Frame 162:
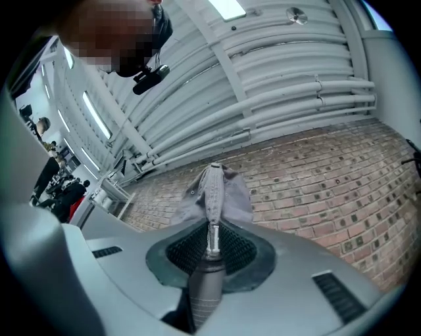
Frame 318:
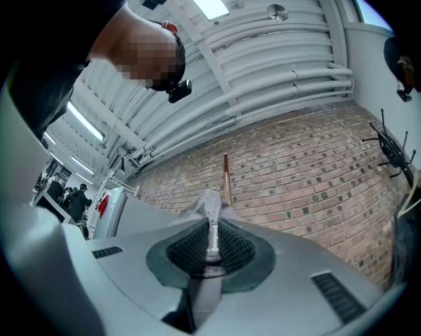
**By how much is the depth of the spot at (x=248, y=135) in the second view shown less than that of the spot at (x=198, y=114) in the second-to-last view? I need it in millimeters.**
214

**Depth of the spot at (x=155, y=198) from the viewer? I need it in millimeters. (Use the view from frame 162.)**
1163

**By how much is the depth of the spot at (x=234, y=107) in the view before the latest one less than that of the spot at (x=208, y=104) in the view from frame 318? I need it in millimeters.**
174

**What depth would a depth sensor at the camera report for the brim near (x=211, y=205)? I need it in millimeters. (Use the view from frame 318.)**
133

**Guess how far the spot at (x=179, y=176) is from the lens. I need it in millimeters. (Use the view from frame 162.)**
1291

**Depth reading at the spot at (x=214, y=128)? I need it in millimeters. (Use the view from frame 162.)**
1326

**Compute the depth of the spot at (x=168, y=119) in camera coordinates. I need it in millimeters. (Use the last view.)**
1507

